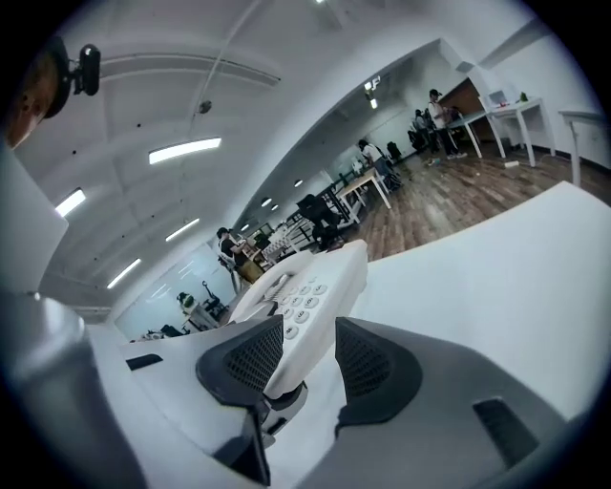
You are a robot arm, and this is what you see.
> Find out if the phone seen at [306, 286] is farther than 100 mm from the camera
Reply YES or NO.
YES.
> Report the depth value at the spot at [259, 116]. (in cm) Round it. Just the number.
249
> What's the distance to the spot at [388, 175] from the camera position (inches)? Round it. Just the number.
122
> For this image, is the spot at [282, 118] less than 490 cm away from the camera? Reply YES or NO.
YES.
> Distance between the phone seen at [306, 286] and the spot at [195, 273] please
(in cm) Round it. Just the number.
596
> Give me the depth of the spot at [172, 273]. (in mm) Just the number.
3981
